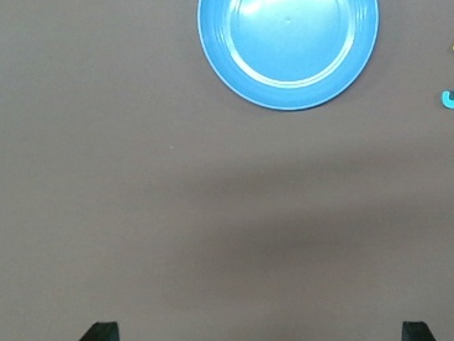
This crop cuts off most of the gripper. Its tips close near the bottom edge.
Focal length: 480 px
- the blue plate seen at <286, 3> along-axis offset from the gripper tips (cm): 39.1
